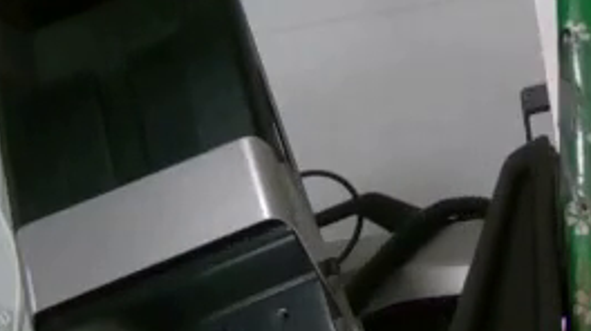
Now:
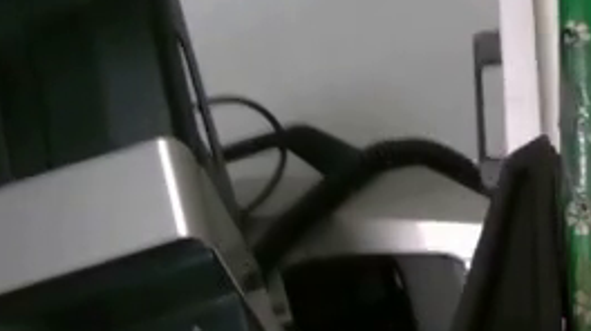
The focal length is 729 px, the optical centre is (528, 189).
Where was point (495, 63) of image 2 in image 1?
[542, 110]
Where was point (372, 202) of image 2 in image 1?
[437, 254]
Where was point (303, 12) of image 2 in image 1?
[360, 105]
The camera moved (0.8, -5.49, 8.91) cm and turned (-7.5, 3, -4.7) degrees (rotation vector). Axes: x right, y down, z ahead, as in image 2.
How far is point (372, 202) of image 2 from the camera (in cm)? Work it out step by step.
Same point in image 1: (437, 254)
Lens distortion: small
With the camera's turn undone = (437, 254) rotated by (7.5, -3, 4.7) degrees = (397, 149)
Shift in y = 149 − 202 = -53 px
Pixels from centre = 149 − 189 = -40 px
Depth = (focal length × move down − pixels from centre × move ahead) ÷ shift = (729 × (-5.49) − (-40) × 8.91) ÷ (-53) = (-4002.21 − (-356.4)) ÷ (-53) = -3645.81 ÷ (-53) = 68.8 cm
